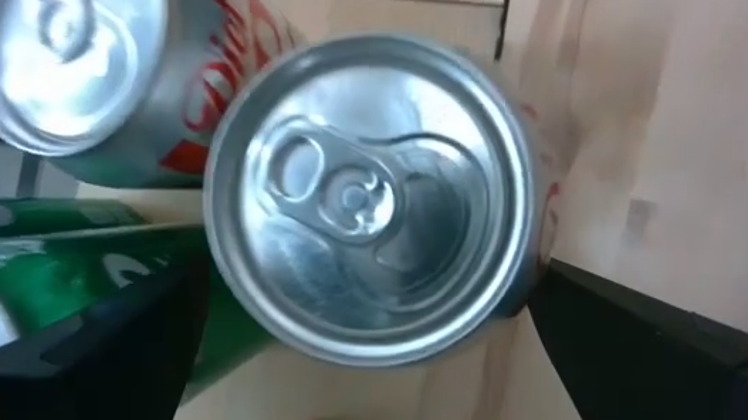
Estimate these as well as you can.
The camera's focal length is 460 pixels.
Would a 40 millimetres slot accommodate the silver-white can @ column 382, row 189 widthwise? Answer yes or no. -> no
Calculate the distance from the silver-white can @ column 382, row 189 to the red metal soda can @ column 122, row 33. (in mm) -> 61 millimetres
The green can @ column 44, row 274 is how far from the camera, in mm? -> 109 millimetres
